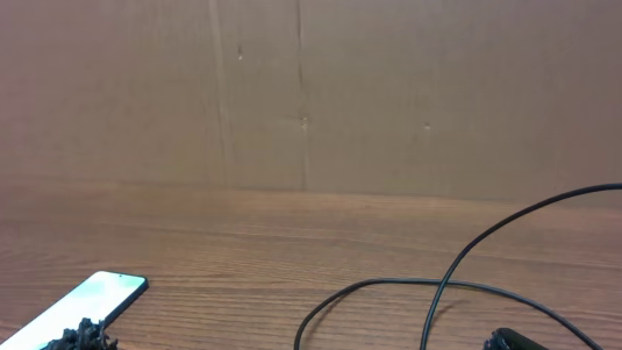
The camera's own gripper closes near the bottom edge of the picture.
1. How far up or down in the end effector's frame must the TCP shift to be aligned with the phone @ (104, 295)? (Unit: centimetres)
Move the gripper 18 centimetres down.
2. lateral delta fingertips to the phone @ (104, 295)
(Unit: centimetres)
Close to 22 centimetres to the left.
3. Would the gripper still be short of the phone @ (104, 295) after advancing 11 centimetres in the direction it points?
Yes
